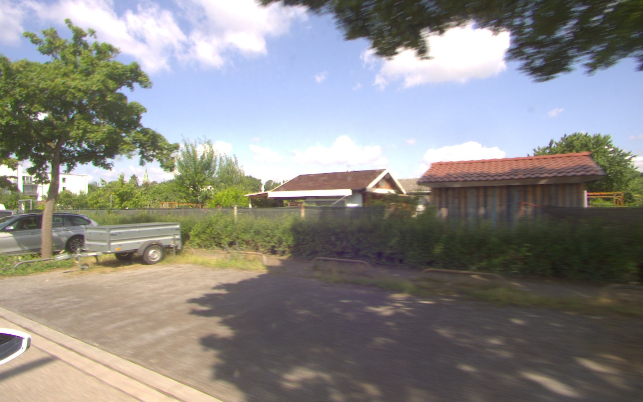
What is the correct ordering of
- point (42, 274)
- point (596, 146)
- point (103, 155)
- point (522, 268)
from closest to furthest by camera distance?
point (522, 268)
point (42, 274)
point (103, 155)
point (596, 146)

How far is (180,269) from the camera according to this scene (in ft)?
26.7

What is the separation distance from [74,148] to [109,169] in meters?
1.73

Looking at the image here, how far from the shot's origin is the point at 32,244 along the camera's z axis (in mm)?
10283

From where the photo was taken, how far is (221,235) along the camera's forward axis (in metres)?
12.2

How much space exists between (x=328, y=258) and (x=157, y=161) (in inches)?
245

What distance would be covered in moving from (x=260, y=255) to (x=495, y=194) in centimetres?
717

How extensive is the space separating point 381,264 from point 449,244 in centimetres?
184

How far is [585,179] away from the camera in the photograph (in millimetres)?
8551

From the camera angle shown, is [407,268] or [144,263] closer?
[407,268]

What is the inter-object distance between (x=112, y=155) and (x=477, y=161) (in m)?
12.3

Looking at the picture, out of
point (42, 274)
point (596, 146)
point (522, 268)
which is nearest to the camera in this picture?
point (522, 268)

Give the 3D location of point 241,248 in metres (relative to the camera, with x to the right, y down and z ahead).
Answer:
(-2.31, 1.14, 9.52)

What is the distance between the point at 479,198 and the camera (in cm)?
1014

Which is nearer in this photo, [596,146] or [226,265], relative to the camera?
[226,265]

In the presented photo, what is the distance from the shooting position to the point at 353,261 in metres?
7.58

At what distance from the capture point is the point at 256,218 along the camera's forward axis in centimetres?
1232

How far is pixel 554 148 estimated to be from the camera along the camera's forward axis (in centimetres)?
3962

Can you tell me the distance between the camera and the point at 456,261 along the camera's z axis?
26.8 ft

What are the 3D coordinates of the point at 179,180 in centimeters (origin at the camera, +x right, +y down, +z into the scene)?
(-800, -143, 1848)

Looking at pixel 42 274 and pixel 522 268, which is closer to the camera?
pixel 522 268

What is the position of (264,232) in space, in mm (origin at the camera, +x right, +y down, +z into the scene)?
(-1944, 821, 11020)

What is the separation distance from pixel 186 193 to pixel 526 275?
17.0 metres
